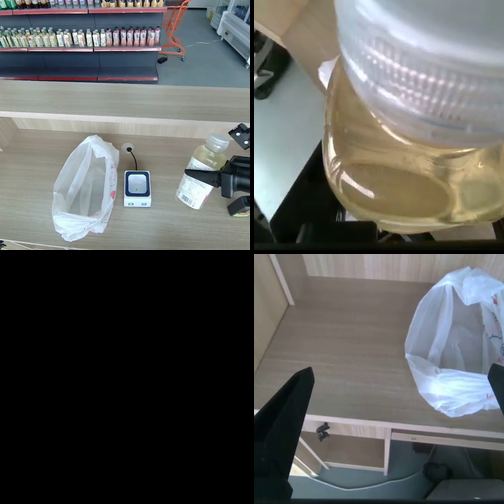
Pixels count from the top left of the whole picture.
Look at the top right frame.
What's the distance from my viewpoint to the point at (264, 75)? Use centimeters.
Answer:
Close to 187.7 cm.
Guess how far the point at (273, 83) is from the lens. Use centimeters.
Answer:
That's 197.6 cm.
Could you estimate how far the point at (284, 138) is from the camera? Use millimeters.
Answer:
Its depth is about 1776 mm.
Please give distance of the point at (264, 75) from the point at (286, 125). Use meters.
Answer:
Approximately 0.465 m.
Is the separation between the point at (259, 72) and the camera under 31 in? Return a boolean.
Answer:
false
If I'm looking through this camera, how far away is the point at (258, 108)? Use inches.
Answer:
About 81.1 in from the camera.
